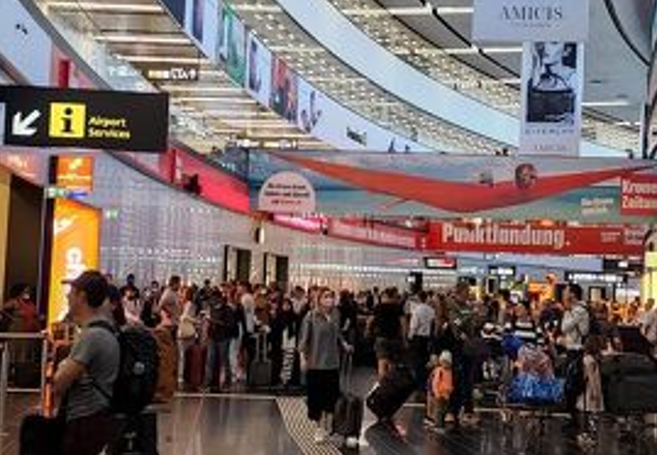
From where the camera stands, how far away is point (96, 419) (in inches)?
296

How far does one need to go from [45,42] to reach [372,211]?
1416cm

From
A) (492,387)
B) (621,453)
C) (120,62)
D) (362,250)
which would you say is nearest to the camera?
(621,453)

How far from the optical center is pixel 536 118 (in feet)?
102

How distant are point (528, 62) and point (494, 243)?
7162 millimetres

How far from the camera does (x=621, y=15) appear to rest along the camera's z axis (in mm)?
47357

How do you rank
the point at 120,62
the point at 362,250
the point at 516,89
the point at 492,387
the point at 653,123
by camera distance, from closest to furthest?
the point at 492,387, the point at 120,62, the point at 653,123, the point at 362,250, the point at 516,89

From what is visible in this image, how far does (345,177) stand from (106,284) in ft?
85.6

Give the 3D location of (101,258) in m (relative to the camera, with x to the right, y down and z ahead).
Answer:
(-3.53, 0.47, 23.98)

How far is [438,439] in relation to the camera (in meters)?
15.9

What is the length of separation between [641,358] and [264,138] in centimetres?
2581

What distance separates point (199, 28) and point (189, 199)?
23.1 feet

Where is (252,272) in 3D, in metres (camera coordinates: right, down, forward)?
(-2.03, 1.21, 41.37)

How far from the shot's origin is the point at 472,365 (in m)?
19.3

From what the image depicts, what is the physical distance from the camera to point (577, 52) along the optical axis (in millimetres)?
31918

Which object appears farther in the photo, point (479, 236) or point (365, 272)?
point (365, 272)

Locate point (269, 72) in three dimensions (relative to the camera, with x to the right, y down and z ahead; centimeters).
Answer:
(-136, -359, 3562)

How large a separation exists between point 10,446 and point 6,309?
5660 millimetres

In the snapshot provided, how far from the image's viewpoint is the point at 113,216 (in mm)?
24778

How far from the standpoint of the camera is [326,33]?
42.4m

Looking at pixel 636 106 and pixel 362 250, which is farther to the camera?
pixel 636 106

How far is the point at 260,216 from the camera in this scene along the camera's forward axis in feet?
130

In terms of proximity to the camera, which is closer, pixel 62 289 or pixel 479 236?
pixel 62 289
